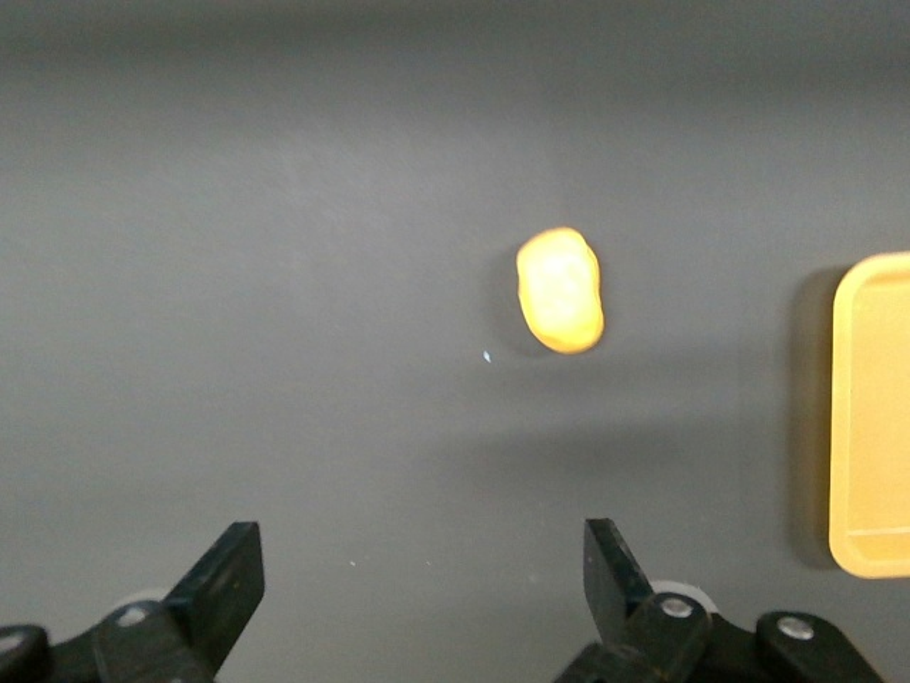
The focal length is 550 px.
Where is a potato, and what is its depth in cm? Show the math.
Pixel: (559, 290)
Opposite edges: (554, 230), (565, 353)
Size in pixels = sqrt((565 - 554)^2 + (353 - 230)^2) = 123 px
Real size: about 9.4 cm
Depth = focal length * real size / size in pixels = 550 * 9.4 / 123 = 42.0 cm
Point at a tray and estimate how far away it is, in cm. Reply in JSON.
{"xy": [869, 413], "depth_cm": 45.0}
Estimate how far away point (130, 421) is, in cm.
46.9
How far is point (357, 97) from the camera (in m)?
0.426
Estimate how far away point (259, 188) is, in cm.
43.8
